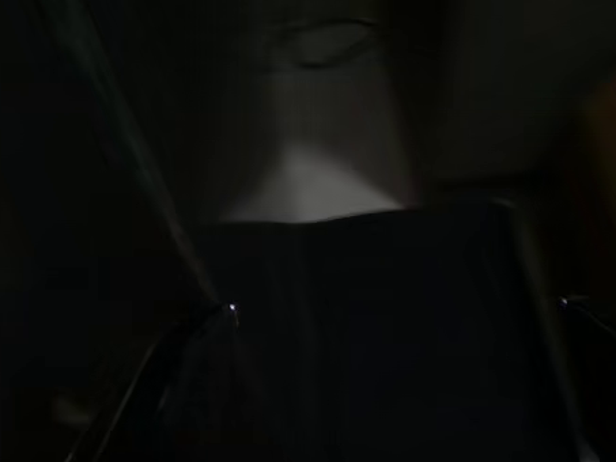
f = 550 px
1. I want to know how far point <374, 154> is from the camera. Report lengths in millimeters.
approx. 872 millimeters
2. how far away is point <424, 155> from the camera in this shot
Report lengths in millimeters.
approx. 813 millimeters
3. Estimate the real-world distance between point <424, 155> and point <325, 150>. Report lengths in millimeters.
approx. 154 millimeters
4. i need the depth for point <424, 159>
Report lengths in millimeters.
approx. 816 millimeters
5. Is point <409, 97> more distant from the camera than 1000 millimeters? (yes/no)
no
